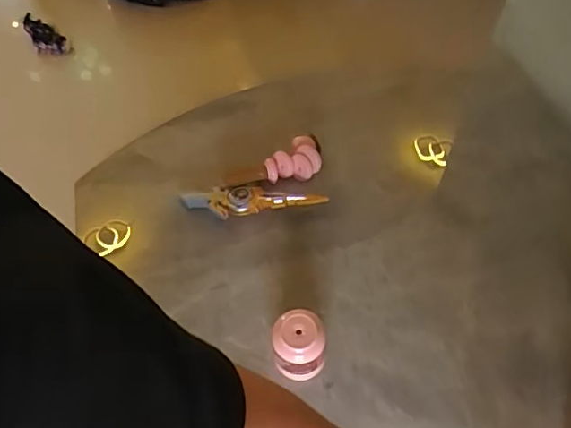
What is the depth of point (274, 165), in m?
0.913
